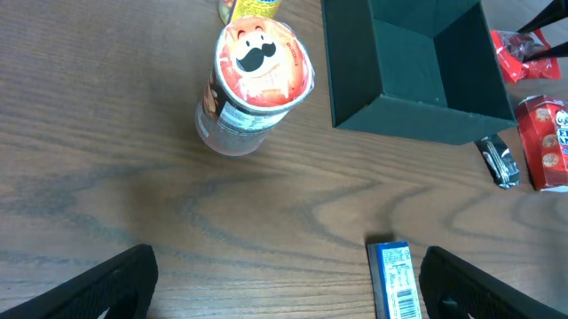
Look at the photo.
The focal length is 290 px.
1. is the can at (261, 79) left of the jaws
(Y/N)
Y
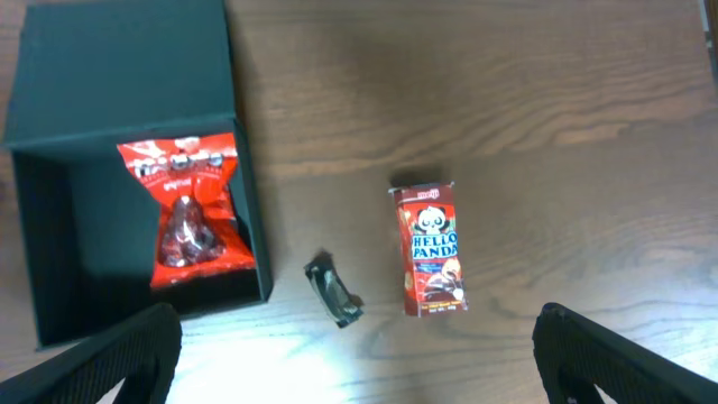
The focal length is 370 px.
2. is the Hello Panda box at (434, 293) left of the jaws
(Y/N)
N
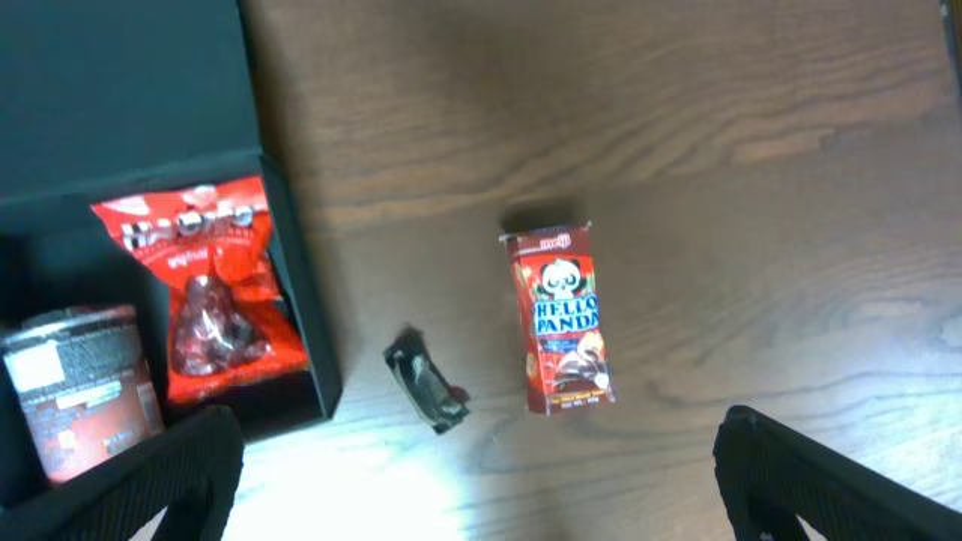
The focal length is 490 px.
3. is the lid at (128, 95) left of the jaws
(Y/N)
Y
